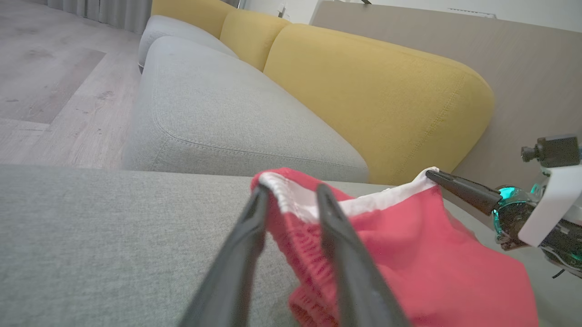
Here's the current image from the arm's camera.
Estimate the distance between the camera and point (167, 223). [cm] Just the number.
=> 15.3
I'd like the distance from the camera to point (149, 313). [cm] Just the number.
=> 10.2
Figure out whether point (82, 177) or point (164, 18) is nearer the camera.
=> point (82, 177)
Say which is more distant from the camera: point (121, 216) or point (141, 26).
=> point (141, 26)
